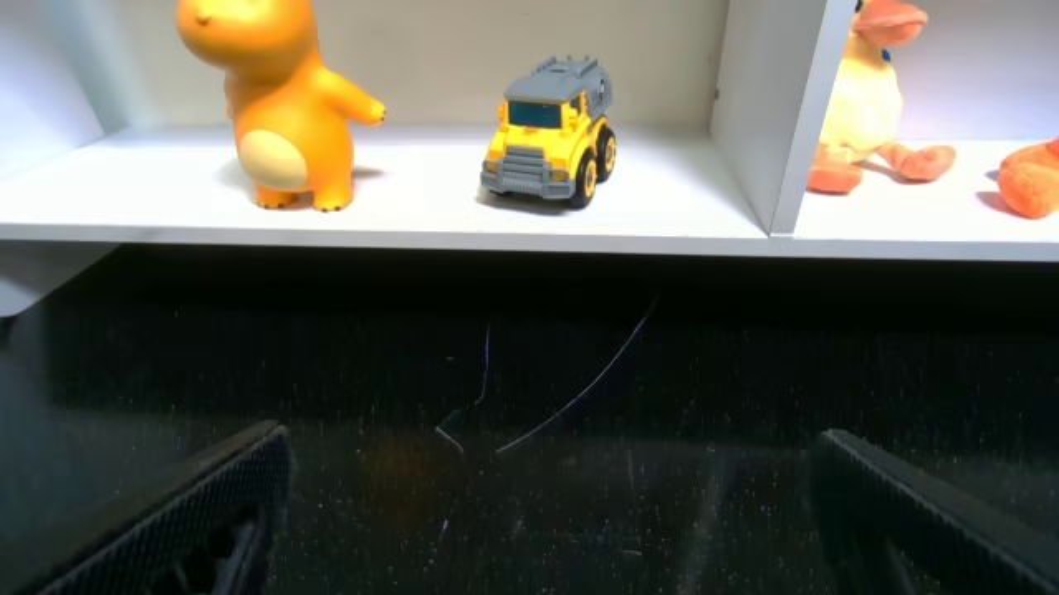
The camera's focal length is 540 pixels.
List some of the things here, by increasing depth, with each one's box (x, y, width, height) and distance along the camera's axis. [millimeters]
orange dinosaur figurine: [998, 139, 61, 79]; 279 mm
yellow toy truck: [482, 56, 135, 152]; 291 mm
orange dinosaur figurine: [177, 0, 209, 212]; 295 mm
yellow plush duck: [809, 0, 146, 193]; 320 mm

